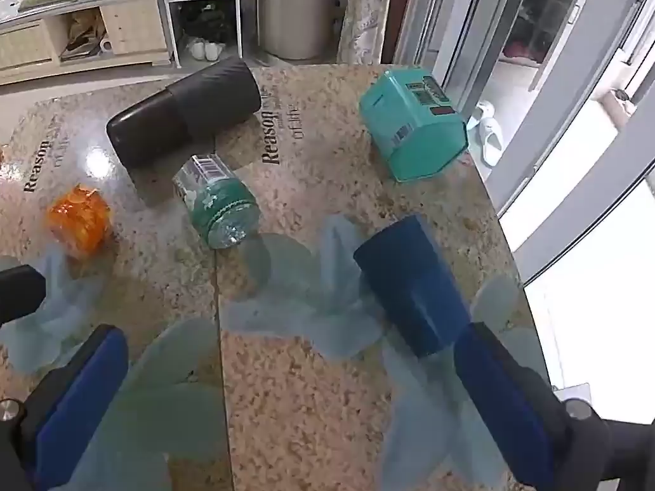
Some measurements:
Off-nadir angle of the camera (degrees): 28
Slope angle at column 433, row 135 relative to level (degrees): 89
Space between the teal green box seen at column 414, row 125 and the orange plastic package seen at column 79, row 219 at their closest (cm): 28.6
